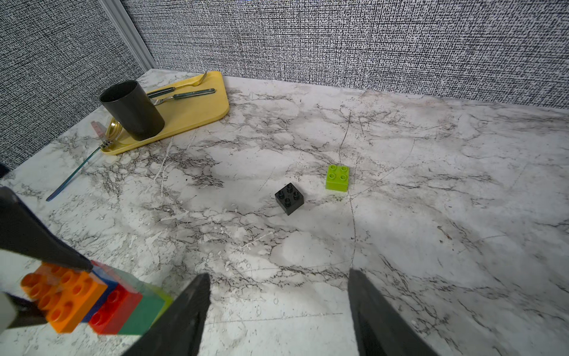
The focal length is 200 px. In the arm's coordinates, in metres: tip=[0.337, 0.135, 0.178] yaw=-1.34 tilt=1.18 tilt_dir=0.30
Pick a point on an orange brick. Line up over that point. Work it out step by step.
Orange brick: pixel (64, 291)
Where the gripper would land: (301, 327)
Offset right in the image ≈ -0.155 m
Offset up in the image ≈ 0.006 m
Image right, in the arm's axes = (cos(yaw), sin(yaw)) = (cos(-1.34), sin(-1.34)) = (0.229, -0.973)
Image up, in the arm's axes = (-sin(yaw), cos(yaw)) = (0.973, 0.229)
Move = offset right · image right + offset up · image up = -0.155 · (0.229, -0.973) + 0.006 · (0.973, 0.229) = (-0.030, 0.152) m
Goal = tip + move = (0.337, 0.135) + (-0.030, 0.152) = (0.307, 0.287) m
Length of the move = √((-0.030)² + 0.152²) = 0.155 m
Lined up before the move (within 0.02 m)? 0.155 ≥ 0.02, so no
